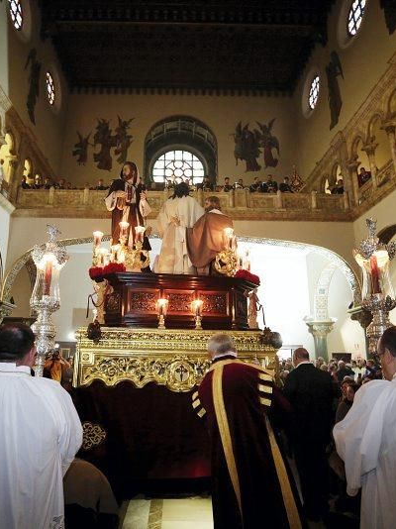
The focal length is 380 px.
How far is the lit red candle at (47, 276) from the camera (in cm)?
354.5
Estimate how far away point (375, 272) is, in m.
3.516
